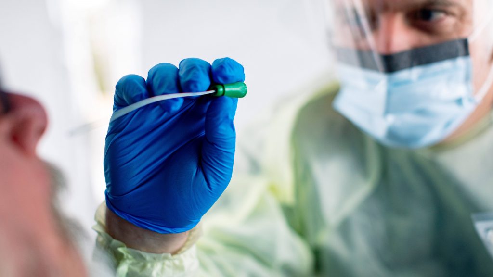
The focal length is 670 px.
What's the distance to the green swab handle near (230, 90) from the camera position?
Around 43.0 cm.

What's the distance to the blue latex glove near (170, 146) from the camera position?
Around 45.2 cm.

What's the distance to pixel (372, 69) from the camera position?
Around 60.7 cm.

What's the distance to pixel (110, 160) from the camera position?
Around 44.0 cm.

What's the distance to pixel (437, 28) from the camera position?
Around 57.9 cm.

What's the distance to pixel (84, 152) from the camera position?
Around 47.7 cm.

